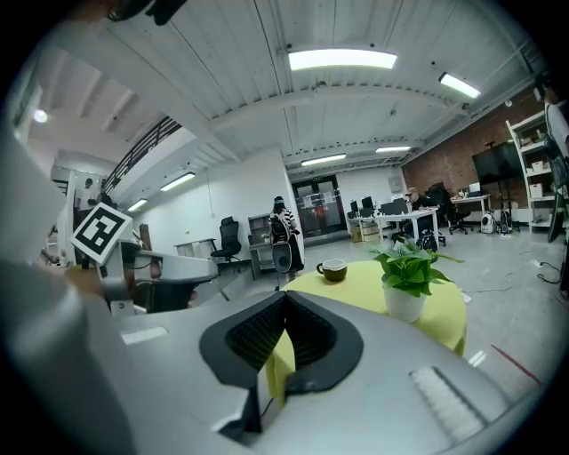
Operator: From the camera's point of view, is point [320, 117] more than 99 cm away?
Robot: Yes.
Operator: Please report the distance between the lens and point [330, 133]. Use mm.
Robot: Roughly 2685 mm.
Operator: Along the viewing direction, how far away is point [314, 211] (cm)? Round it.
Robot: Roughly 461 cm.
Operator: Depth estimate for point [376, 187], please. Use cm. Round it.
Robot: Roughly 417 cm.
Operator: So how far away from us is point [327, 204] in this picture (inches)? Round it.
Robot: Roughly 179 in.
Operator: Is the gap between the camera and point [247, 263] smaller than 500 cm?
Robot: Yes.
